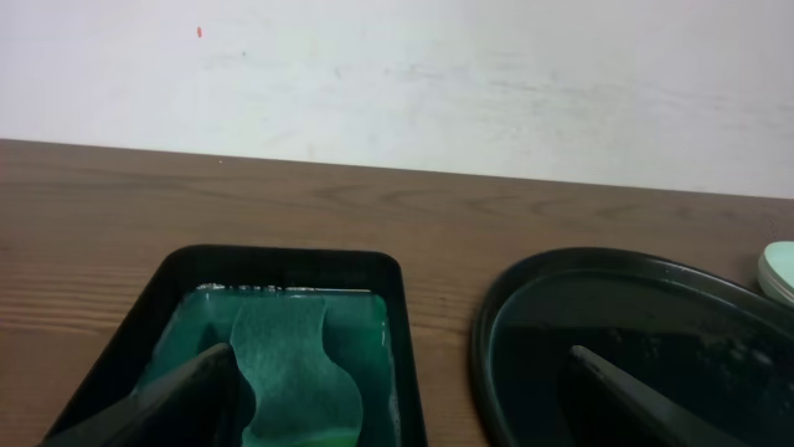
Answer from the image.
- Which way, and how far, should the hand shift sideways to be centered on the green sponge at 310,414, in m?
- 0.051 m left.
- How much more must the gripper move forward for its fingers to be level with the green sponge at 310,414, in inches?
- 3.5 in.
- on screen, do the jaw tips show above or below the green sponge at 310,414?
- Above.
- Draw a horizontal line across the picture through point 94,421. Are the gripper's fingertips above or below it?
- Above.
